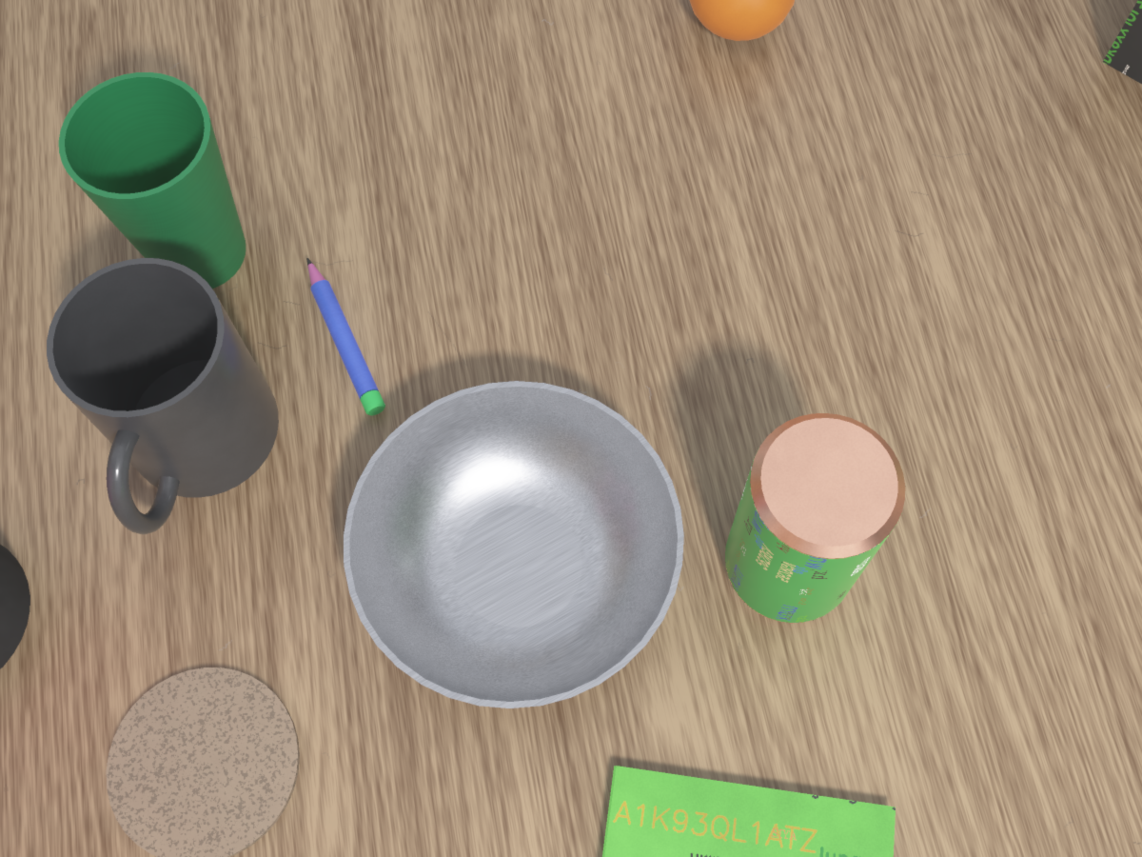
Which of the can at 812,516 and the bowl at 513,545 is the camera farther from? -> the bowl
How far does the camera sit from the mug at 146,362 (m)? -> 0.676 m
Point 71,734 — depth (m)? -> 0.626 m
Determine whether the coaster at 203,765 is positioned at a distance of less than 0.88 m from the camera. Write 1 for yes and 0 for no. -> 1
